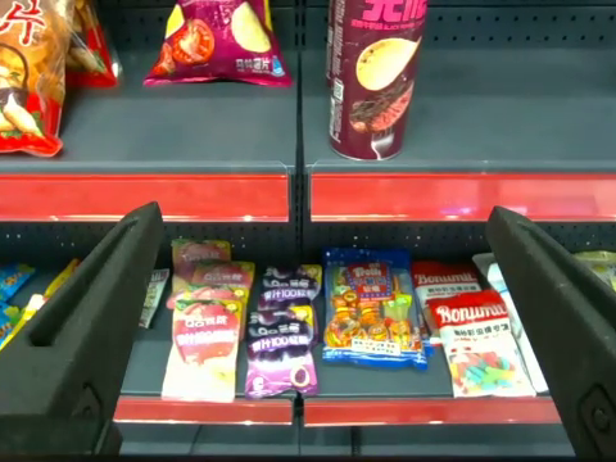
**Question:** What depth would a depth sensor at the camera report for the snack packets at (x=276, y=340) in mm? Digits only.
**Answer:** 669

**Question:** So how far away from us is the maroon yellow-lidded cylindrical can at (x=374, y=77) in this picture in mm? Digits only.
**Answer:** 312

**Question:** Find the depth of point (x=579, y=36). Use mm. Digits only.
**Answer:** 573

